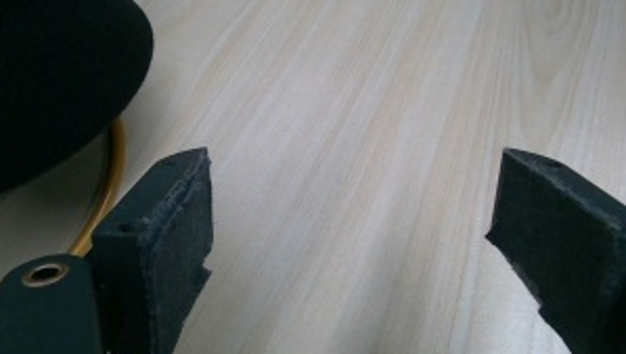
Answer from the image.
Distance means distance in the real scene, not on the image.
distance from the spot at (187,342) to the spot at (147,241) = 9.6 cm
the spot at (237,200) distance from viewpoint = 18.4 cm
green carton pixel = not in view
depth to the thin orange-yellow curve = 18.8 cm
